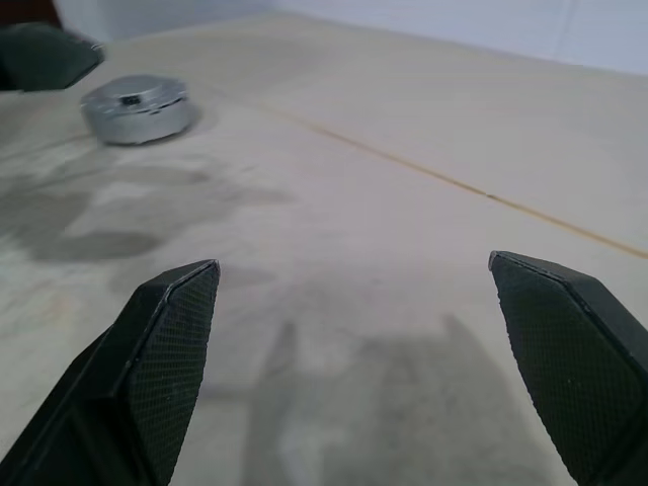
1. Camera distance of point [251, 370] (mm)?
around 178 mm
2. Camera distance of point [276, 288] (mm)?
around 220 mm
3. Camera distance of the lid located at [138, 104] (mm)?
around 343 mm
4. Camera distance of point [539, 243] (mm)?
around 243 mm
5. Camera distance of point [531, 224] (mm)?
around 259 mm
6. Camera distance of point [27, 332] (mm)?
around 195 mm
